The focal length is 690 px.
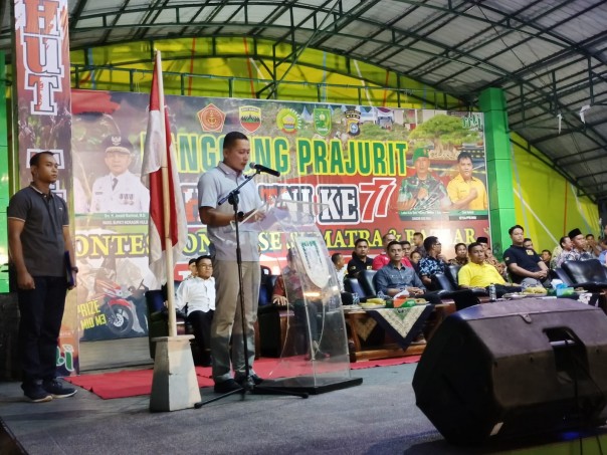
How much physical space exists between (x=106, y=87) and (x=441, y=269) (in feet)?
26.1

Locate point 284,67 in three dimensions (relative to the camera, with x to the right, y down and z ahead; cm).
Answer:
(-40, -342, 1477)

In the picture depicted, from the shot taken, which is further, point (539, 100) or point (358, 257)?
point (539, 100)

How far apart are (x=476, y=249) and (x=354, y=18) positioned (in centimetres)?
784

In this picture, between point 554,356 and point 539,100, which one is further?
point 539,100

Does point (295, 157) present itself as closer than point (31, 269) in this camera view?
No

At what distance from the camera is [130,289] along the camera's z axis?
37.1 ft

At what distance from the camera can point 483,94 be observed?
15.6m

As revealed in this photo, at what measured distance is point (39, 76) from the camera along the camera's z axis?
5.48 meters

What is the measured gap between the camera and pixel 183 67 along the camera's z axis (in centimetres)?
1383

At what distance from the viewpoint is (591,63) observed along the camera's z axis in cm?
1422

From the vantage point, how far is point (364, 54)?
50.8 ft

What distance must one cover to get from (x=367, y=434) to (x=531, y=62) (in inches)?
536

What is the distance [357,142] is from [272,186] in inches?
80.6

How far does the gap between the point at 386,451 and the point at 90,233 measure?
31.0ft

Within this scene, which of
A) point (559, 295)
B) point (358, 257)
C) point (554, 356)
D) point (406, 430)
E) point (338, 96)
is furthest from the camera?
point (338, 96)

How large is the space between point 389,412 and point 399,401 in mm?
314

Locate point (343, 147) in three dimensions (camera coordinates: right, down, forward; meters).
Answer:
(0.75, -1.52, 12.99)

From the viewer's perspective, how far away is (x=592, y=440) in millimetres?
2164

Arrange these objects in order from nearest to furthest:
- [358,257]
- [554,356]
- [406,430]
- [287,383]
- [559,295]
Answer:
[554,356], [406,430], [287,383], [559,295], [358,257]

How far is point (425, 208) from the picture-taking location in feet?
44.2

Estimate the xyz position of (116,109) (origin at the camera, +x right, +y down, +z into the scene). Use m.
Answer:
(-3.10, -1.95, 11.41)

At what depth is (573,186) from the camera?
17844mm
